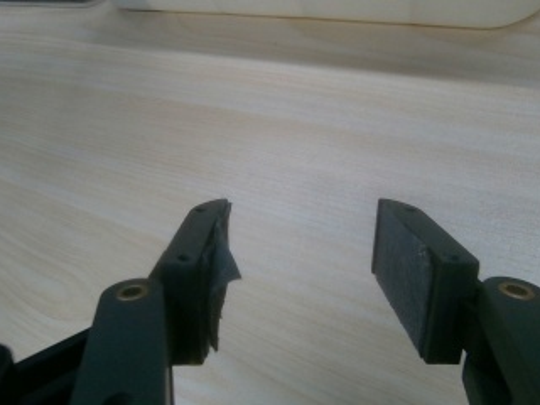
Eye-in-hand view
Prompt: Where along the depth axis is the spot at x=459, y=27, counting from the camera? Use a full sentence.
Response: The z-distance from the camera to the spot at x=459, y=27 is 179 mm.

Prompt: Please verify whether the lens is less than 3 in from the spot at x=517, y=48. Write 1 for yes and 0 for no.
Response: 0

